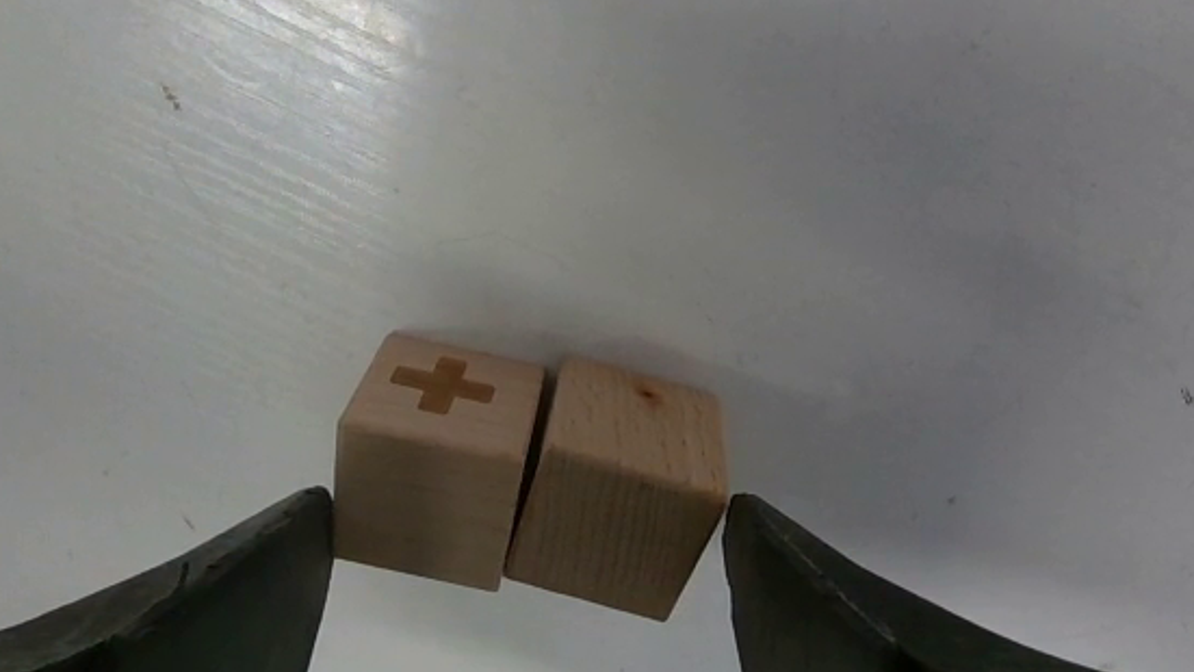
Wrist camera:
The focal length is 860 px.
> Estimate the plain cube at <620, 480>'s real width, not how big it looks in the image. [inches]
It's about 1.2 in across.
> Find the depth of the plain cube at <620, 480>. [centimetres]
Roughly 13.0 cm.
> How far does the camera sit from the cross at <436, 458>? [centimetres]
Maybe 13.1 cm.
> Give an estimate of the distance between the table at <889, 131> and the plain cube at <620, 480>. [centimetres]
Best guess: 6.6 cm.
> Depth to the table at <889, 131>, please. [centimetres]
Roughly 12.6 cm from the viewpoint.
